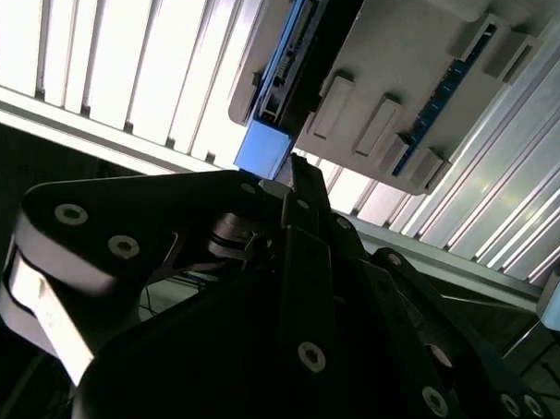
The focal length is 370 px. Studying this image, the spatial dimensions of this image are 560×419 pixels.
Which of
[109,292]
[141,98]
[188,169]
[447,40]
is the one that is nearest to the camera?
[109,292]

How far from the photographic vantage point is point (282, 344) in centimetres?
6.5

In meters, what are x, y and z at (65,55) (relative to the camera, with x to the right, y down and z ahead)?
(-0.181, -0.130, 0.301)

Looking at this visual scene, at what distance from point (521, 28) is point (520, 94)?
0.190 feet

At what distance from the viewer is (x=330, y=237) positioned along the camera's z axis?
11.8cm

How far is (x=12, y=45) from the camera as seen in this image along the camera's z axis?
11.66 inches

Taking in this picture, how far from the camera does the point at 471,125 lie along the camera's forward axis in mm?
329

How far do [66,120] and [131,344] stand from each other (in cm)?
33.8

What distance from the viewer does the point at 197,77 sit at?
31.3 centimetres

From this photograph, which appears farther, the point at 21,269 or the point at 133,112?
the point at 133,112

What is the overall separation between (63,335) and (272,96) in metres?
0.13

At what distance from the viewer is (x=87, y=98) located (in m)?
0.32

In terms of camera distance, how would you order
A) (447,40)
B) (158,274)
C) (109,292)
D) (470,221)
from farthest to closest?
(470,221) > (447,40) > (158,274) > (109,292)

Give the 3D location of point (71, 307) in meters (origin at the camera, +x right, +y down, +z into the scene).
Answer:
(-0.040, 0.019, 0.069)

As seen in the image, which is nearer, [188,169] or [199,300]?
[199,300]

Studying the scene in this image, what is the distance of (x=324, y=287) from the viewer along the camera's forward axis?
0.09 metres

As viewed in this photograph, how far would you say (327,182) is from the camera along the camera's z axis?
14.44 inches

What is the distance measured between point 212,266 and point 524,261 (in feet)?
1.43

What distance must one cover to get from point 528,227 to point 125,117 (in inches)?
16.86

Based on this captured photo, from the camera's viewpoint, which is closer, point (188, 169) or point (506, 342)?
point (188, 169)

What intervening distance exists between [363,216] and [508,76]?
17.7 cm

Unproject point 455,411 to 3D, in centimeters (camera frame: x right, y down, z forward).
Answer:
(3.2, 3.7, 6.8)

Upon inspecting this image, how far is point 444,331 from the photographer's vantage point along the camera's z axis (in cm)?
10.2
